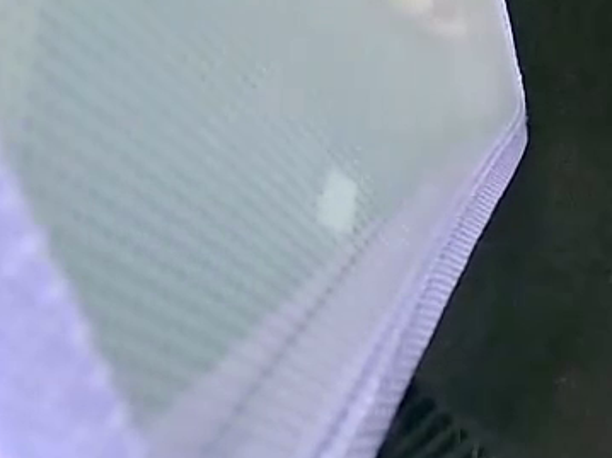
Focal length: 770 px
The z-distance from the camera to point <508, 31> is 23.1cm.
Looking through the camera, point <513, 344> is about 25.2cm away.
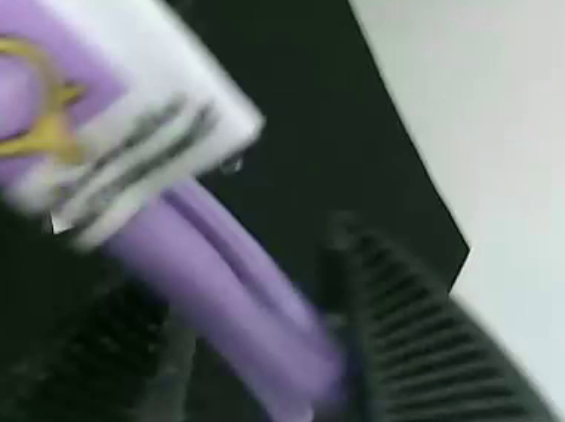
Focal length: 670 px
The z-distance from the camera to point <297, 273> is 46.9cm.
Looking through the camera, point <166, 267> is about 9.9cm away.
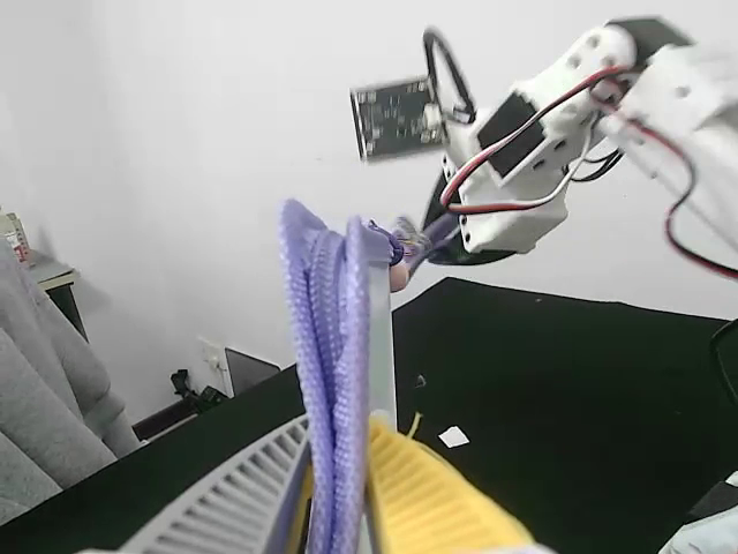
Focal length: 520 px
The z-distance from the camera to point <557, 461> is 47.0cm.
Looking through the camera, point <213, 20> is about 121.9cm away.
